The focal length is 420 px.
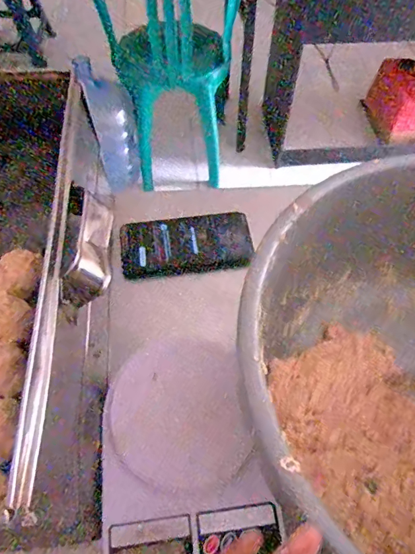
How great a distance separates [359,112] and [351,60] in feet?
0.729

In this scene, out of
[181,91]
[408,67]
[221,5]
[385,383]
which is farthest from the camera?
[408,67]

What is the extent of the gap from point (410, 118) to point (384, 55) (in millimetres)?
257

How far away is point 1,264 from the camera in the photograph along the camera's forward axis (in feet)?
1.205

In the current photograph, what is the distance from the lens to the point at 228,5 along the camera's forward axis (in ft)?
3.915

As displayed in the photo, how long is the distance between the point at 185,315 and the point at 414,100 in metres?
1.609

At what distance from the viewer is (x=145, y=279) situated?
0.497 m

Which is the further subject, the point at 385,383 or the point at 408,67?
the point at 408,67

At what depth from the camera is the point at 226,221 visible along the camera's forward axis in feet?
1.788

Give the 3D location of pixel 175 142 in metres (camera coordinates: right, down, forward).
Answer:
(-0.117, -0.489, 1.528)

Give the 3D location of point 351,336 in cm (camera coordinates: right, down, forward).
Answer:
(15.6, 6.4, 45.7)

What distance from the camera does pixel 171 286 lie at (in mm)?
497

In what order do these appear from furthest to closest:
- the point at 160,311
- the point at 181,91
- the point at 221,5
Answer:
the point at 181,91
the point at 221,5
the point at 160,311

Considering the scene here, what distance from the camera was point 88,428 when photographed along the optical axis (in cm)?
38.2

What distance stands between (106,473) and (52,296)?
0.587ft

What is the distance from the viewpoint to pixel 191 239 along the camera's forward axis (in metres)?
0.528

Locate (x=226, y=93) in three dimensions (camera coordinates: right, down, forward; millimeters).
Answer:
(75, -701, 1606)

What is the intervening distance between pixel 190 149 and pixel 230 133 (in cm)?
25.3

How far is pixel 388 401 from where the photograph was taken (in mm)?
399

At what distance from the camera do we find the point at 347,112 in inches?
72.18

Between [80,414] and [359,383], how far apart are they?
0.870 feet

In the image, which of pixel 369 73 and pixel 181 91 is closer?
pixel 181 91

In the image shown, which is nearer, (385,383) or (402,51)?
(385,383)
